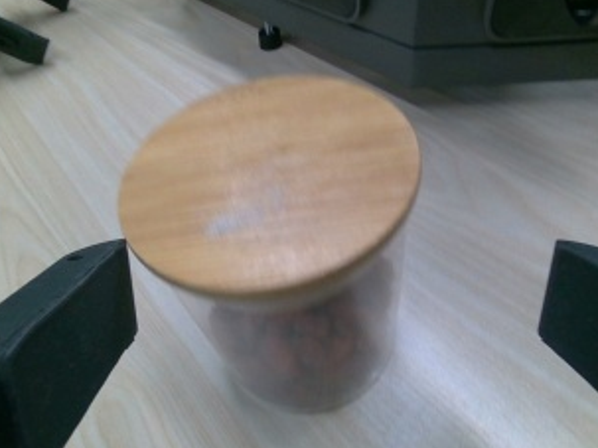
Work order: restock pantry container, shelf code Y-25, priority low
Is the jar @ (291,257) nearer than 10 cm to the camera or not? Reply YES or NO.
YES
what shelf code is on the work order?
Y-25
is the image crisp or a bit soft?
a bit soft and blurry
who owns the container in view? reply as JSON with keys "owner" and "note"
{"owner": null, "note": "can't tell from the photo"}
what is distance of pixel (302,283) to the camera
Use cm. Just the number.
7.0
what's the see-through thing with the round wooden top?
a jar with a wooden lid
